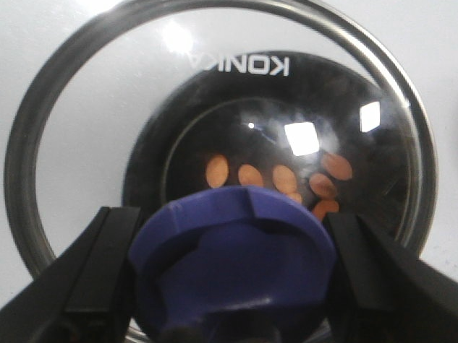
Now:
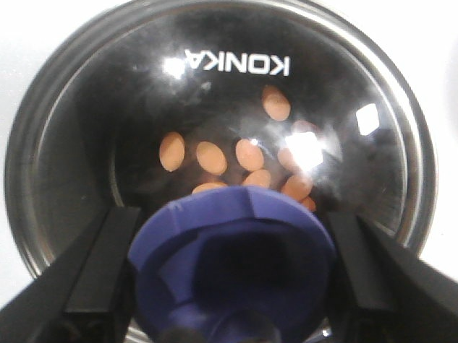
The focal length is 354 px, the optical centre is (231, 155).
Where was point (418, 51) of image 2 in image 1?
[431, 100]
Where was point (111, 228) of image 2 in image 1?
on the gripper
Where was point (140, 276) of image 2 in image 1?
on the gripper
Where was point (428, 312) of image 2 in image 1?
on the gripper
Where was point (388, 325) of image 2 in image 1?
on the gripper
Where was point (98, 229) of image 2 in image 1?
on the gripper
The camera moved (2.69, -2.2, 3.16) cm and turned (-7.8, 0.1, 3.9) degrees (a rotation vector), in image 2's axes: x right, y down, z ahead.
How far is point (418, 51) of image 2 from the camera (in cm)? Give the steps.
Match in image 1: (431, 100)
Lens distortion: small
With the camera's turn undone = (431, 100) rotated by (7.8, -0.1, -3.9) degrees = (431, 35)
Disparity in y = 35 − 51 = -16 px
Pixels from centre = 35 − 155 = -120 px
Depth = (focal length × move down − pixels from centre × move ahead) ÷ disparity = (354 × (-2.2) − (-120) × 3.16) ÷ (-16) = (-778.8 − (-379.2)) ÷ (-16) = -399.6 ÷ (-16) = 25.0 cm
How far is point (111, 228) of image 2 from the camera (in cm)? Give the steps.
Match in image 1: it moves with the camera, so can't triangulate
Depth ≈ 9.8 cm
